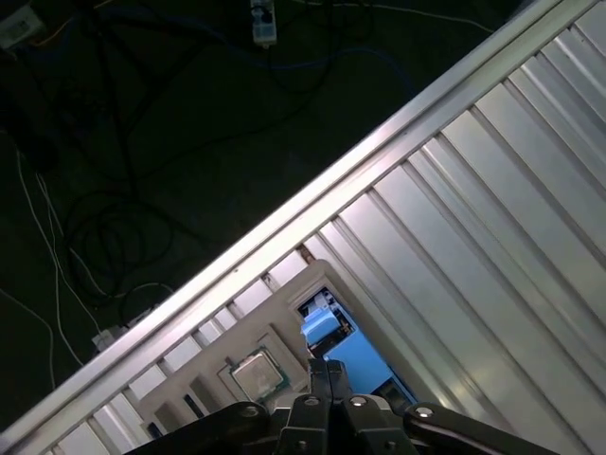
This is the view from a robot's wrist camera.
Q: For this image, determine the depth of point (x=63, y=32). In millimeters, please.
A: 1211mm
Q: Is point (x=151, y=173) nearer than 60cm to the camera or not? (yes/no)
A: no
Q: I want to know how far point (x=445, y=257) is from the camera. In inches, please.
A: 12.9in
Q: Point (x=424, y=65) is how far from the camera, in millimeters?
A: 1189mm
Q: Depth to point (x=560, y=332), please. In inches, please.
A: 12.7in
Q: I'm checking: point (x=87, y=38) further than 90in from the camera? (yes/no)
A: no
